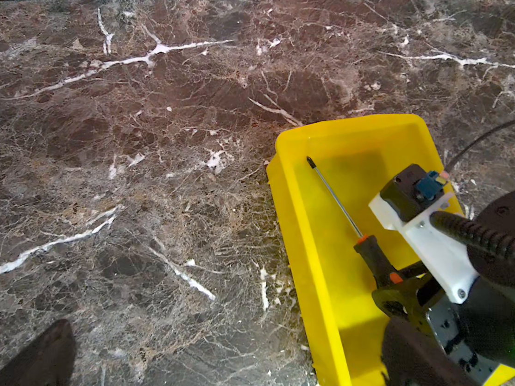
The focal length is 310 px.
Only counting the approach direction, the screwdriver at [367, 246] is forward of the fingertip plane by 186mm.
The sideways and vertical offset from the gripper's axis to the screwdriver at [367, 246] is 147mm to the right and 133mm down.
